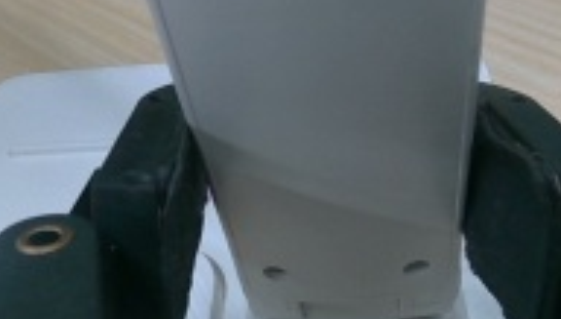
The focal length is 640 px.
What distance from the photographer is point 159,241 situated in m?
0.073

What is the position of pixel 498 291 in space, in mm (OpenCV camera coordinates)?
(29, 17, 87)

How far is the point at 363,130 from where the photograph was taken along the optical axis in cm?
8.3

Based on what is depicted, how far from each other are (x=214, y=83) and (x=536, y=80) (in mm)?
156

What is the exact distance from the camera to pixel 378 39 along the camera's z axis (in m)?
0.073

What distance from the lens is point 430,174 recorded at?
0.088 m

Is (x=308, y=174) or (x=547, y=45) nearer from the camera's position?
(x=308, y=174)

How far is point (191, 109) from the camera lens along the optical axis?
82mm

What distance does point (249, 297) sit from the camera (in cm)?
11.7

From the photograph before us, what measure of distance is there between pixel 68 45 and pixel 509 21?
0.556ft

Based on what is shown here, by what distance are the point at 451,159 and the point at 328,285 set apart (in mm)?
35

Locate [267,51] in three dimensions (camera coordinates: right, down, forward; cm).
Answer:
(-0.2, -1.3, 7.5)

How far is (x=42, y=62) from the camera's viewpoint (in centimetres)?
24.5

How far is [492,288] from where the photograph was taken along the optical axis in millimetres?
89

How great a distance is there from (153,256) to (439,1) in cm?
4.3

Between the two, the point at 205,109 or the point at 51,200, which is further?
the point at 51,200

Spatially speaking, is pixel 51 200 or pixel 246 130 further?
pixel 51 200
